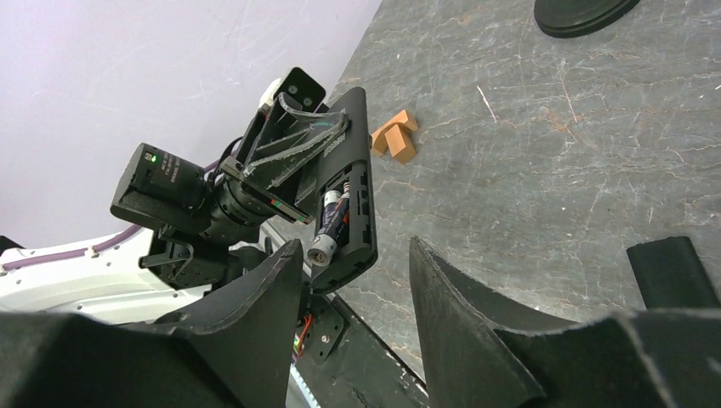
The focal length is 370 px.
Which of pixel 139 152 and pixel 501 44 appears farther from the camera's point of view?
pixel 501 44

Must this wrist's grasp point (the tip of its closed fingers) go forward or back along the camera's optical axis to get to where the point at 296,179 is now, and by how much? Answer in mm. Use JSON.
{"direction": "forward", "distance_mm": 116}

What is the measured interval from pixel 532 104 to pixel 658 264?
208 mm

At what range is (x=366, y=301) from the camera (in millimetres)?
473

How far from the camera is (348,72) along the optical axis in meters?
0.725

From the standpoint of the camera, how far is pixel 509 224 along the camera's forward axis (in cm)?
37.3

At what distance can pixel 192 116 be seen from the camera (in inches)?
26.23

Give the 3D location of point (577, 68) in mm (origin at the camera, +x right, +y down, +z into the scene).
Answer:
(231, -143, 384)

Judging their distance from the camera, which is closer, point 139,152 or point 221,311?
point 221,311

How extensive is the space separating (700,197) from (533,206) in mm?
122

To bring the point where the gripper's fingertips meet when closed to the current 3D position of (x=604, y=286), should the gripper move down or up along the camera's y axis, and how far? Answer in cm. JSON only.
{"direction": "down", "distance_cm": 4.9}

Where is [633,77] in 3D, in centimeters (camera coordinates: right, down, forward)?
(25.7, -11.9, 34.1)

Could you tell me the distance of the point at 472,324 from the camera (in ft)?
0.222

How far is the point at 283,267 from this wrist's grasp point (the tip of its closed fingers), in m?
0.045

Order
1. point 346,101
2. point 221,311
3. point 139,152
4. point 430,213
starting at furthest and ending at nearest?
1. point 430,213
2. point 139,152
3. point 346,101
4. point 221,311

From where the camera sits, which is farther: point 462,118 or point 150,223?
point 462,118

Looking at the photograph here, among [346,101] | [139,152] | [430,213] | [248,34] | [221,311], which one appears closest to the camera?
[221,311]

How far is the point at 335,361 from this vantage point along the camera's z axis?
1.523ft

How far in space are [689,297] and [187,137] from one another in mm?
716

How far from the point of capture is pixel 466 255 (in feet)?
1.298

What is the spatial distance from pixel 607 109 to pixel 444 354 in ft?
1.181

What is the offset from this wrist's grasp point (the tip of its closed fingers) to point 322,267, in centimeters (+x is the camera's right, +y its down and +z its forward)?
(-1.4, 1.0, 0.9)

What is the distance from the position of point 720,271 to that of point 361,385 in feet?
1.123

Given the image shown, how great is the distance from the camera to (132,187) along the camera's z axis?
27.7 cm

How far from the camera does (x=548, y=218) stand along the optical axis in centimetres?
34.9

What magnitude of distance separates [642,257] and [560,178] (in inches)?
3.94

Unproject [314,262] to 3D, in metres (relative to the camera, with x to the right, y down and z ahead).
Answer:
(-0.019, 0.025, 0.160)
